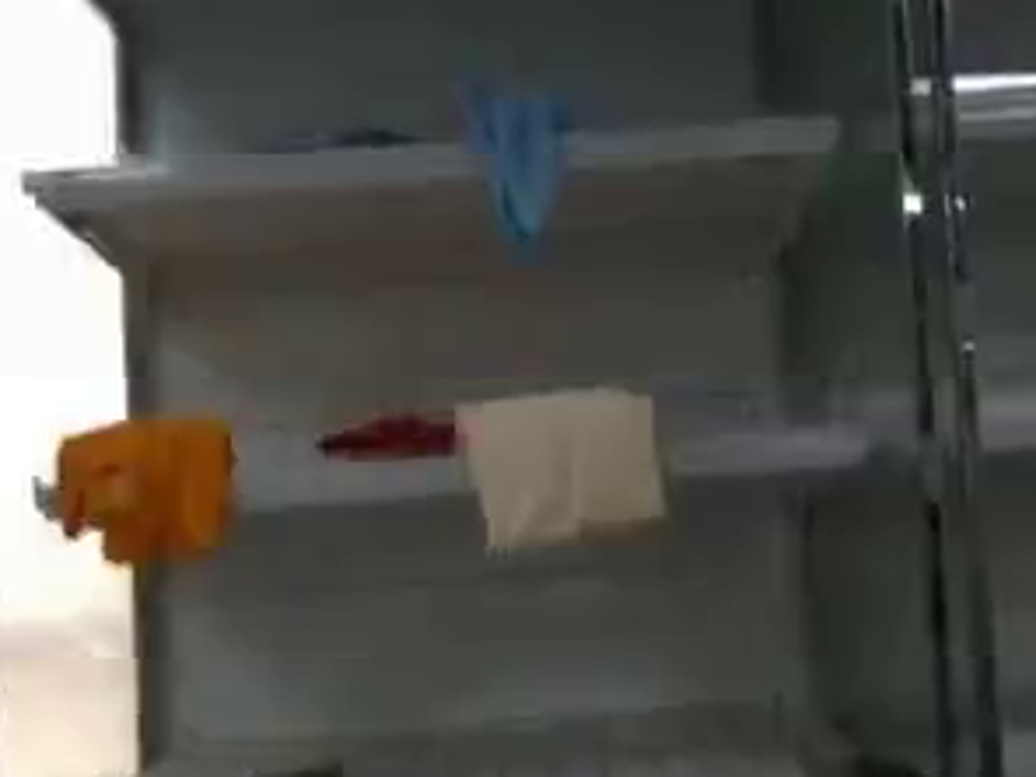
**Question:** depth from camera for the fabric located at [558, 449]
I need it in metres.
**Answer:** I'd estimate 1.210 metres.

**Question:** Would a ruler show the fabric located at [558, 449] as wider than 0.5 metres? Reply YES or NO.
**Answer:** NO.

